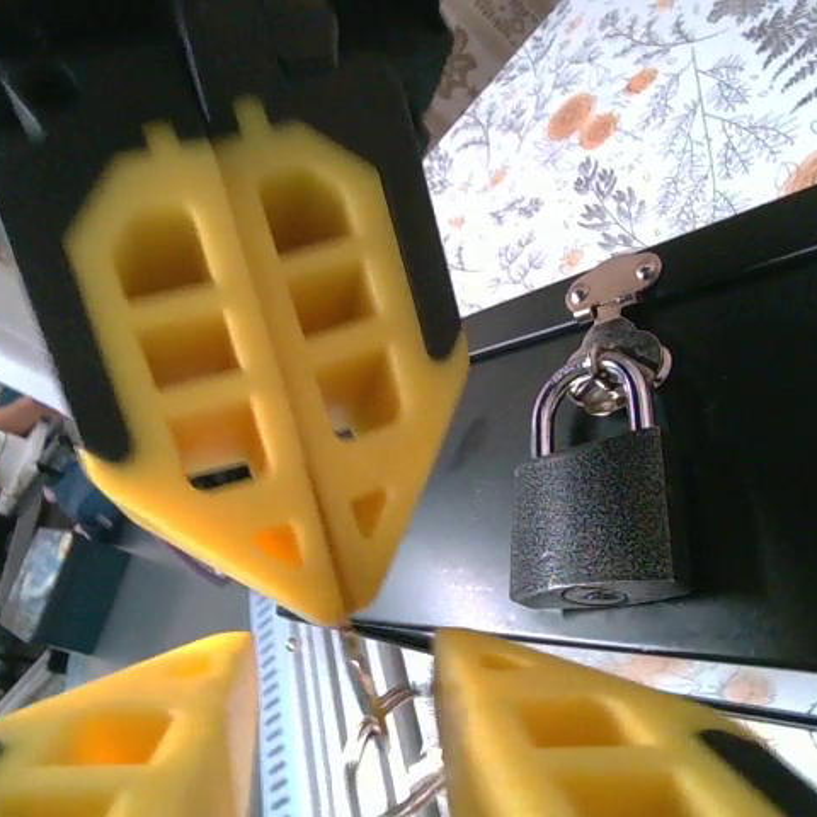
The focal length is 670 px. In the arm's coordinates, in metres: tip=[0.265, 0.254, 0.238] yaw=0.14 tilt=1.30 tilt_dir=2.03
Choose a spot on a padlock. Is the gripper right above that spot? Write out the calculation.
Padlock: at (598, 528)
Where the gripper would land: (566, 731)
Error right in the picture ≈ 0.025 m
Error up in the picture ≈ 0.025 m
Picture right, in the arm's axes = (cos(yaw), sin(yaw)) = (cos(0.14), sin(0.14)) = (0.990, 0.140)
Picture up, in the arm's axes = (-sin(yaw), cos(yaw)) = (-0.140, 0.990)
Move = error right × picture right + error up × picture up = 0.025 × (0.990, 0.140) + 0.025 × (-0.140, 0.990) = (0.021, 0.028) m
New position = tip + move = (0.265, 0.254) + (0.021, 0.028) = (0.286, 0.282) m
Length of the move = √(0.021² + 0.028²) = 0.035 m
Lined up (within 0.02 m)? 0.035 ≥ 0.02, so no
